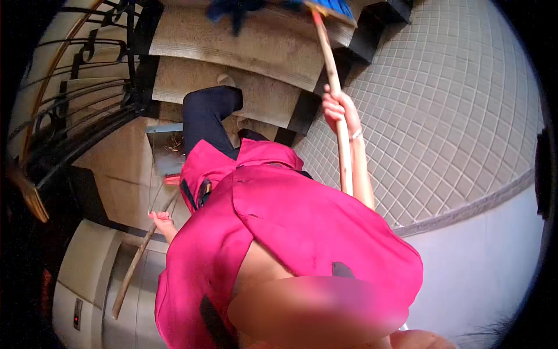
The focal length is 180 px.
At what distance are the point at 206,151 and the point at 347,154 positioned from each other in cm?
36.5

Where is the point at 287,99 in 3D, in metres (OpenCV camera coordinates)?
(0.058, -0.452, 1.008)

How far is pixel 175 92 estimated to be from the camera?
84.0 centimetres

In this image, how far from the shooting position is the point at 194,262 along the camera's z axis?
0.173 meters

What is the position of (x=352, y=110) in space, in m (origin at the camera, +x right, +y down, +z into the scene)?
(0.159, -0.135, 0.337)

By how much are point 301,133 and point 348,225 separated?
1.078 meters

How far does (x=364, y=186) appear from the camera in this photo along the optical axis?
0.370 meters

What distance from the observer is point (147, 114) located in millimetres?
964

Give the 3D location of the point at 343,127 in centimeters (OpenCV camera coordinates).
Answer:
(13.3, -9.7, 34.0)

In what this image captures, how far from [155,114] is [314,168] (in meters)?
1.170

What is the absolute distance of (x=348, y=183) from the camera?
13.08 inches

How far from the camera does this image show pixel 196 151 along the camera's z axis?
0.471 metres

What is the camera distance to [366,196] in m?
0.371

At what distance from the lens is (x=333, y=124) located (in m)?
0.355

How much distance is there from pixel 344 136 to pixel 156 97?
1068 millimetres

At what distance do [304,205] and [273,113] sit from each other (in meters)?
0.891

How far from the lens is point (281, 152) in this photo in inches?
20.32

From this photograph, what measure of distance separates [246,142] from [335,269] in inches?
17.99
